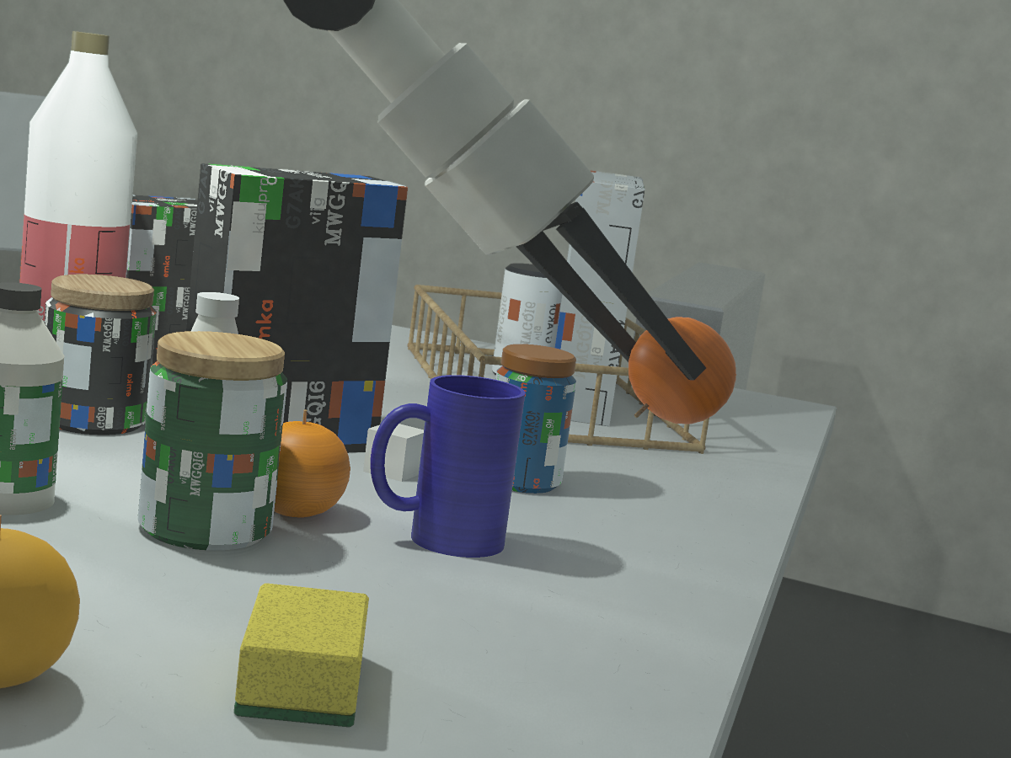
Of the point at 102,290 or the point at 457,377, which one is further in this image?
the point at 102,290

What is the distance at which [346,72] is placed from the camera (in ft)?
11.310

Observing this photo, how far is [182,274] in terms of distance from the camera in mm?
1400

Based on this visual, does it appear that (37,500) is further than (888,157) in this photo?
No

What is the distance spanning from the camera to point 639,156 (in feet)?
10.533

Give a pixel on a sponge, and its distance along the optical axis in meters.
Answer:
(302, 655), 0.728 meters

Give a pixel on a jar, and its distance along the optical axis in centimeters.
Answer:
(212,440), 93.7 centimeters

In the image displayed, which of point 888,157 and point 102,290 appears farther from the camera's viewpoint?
point 888,157

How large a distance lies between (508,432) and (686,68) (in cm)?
228.3

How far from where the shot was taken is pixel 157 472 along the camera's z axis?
3.119ft

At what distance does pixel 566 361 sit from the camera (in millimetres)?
1168

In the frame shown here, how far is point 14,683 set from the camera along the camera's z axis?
716 mm

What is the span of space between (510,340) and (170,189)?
7.539 ft

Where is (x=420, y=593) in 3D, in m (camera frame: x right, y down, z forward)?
(-0.054, 0.136, 0.934)

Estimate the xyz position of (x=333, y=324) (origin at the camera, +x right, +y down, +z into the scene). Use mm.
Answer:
(-139, -44, 1192)

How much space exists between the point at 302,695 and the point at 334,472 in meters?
0.310

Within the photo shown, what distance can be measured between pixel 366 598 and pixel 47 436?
295mm

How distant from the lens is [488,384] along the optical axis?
3.444 feet

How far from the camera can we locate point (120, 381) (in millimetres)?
1178
